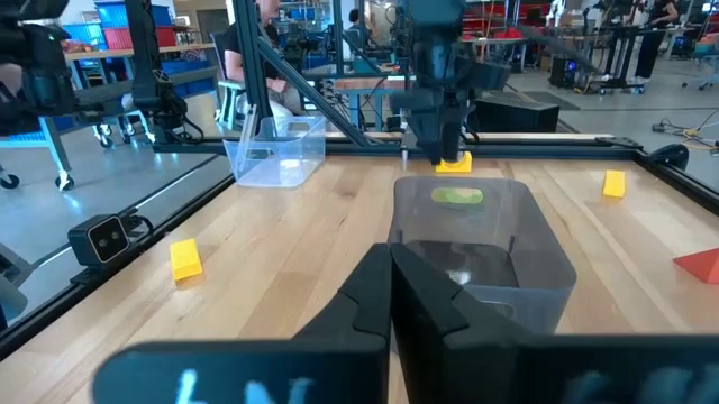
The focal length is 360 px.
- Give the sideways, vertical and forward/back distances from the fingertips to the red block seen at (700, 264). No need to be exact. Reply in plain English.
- 33 cm right, 13 cm down and 22 cm forward in the hand's frame.
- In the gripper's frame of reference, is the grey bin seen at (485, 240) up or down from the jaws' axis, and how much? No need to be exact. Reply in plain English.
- The up/down move of the end effector in its own frame that lines it up with the grey bin seen at (485, 240) is 14 cm down.
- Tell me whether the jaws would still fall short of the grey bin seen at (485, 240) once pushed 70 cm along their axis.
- no
